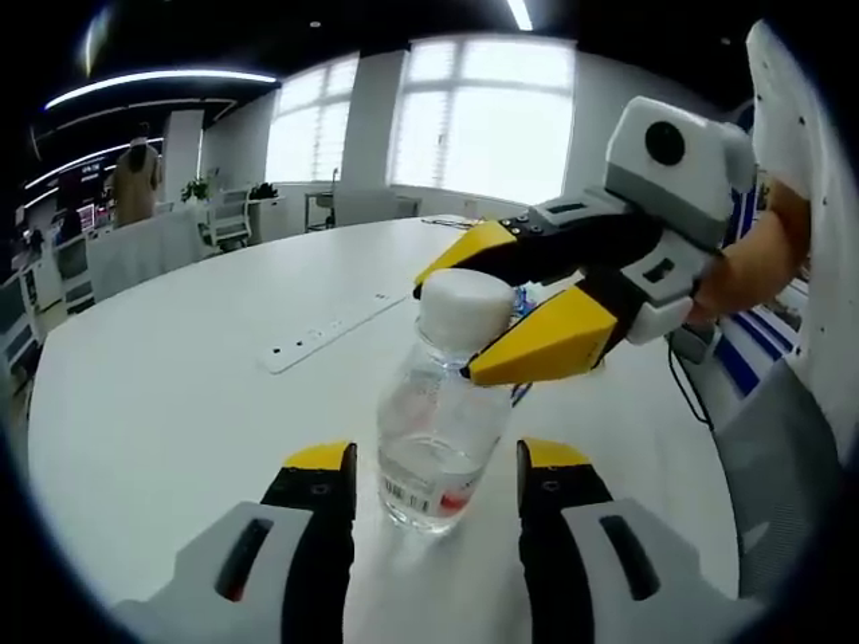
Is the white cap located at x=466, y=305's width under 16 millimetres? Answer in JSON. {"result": false}
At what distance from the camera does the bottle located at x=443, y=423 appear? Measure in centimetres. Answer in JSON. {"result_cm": 9.4}
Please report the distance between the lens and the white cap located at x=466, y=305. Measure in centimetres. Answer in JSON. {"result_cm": 8.4}
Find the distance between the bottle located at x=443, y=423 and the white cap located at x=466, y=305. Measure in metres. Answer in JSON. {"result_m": 0.042}
